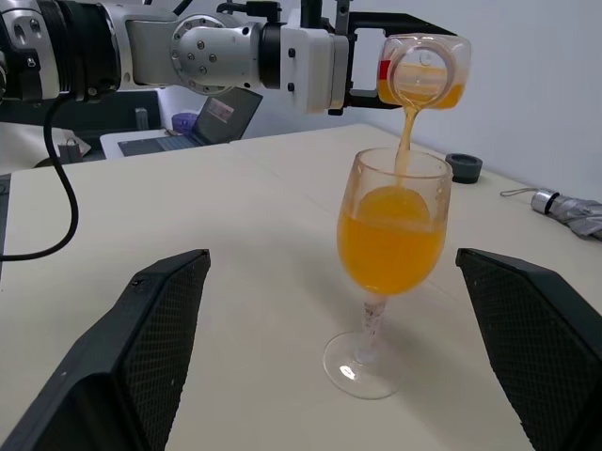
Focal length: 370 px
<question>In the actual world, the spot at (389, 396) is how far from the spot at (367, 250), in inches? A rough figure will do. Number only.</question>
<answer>5</answer>
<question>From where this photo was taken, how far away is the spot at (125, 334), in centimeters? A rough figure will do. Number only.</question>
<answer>6</answer>
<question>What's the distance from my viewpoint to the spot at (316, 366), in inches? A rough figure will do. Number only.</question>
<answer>12</answer>
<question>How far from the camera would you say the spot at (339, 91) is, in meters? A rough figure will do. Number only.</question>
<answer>0.25</answer>
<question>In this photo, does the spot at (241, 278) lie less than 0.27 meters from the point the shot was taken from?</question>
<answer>no</answer>
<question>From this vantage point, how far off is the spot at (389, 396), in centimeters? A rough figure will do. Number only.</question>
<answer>28</answer>
